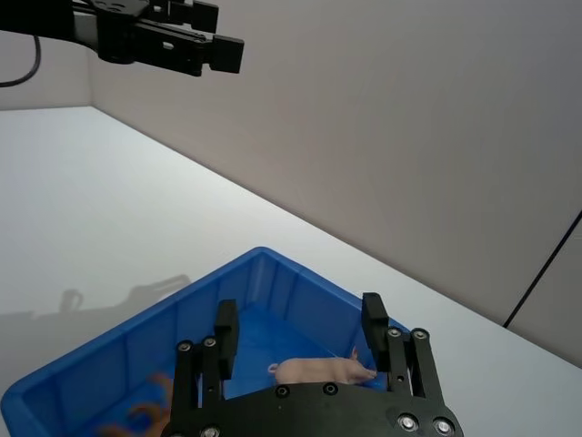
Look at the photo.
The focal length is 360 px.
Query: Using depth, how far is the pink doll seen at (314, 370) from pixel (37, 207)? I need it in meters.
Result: 0.434 m
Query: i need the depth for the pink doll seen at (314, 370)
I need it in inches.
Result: 11.7 in
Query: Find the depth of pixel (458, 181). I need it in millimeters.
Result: 438 mm
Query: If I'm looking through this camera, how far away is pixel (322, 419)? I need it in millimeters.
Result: 104 mm
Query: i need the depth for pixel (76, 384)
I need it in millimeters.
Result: 231 mm
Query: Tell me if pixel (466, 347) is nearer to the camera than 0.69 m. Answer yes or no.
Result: Yes
